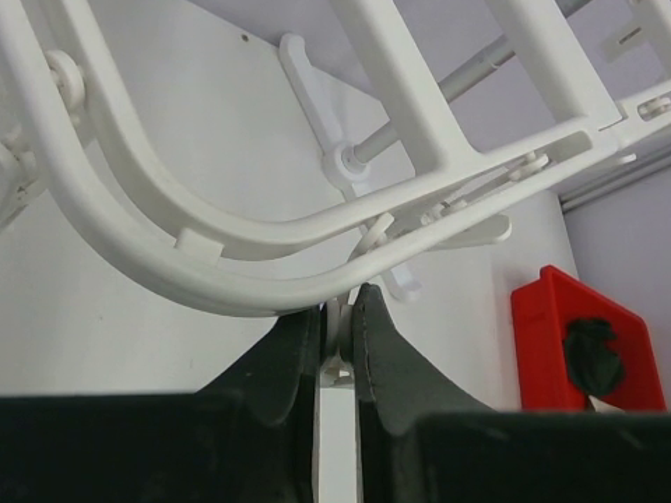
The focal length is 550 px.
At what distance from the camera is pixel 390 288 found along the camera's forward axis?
2.199 ft

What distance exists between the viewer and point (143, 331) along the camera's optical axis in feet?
1.523

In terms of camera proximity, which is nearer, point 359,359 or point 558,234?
point 359,359

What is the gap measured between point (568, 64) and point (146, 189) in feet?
0.538

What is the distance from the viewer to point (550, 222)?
3.349ft

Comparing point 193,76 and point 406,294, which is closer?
point 193,76

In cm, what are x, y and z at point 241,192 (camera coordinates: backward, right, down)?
(-58.2, -10.1, -6.4)

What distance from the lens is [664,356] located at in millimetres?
911

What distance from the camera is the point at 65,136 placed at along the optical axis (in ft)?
0.303

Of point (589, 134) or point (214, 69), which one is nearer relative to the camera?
point (589, 134)

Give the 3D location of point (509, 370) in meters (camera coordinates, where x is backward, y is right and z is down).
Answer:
(-0.775, 0.245, 0.168)

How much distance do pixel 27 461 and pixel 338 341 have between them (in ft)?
0.260

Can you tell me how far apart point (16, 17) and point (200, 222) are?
0.157 ft

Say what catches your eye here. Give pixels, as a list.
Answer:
- hanger (386, 32)
- clip (361, 249)

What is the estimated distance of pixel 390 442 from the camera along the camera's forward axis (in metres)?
0.042

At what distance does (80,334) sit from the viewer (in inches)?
16.98

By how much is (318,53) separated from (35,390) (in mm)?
530

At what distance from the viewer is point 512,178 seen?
0.160 m
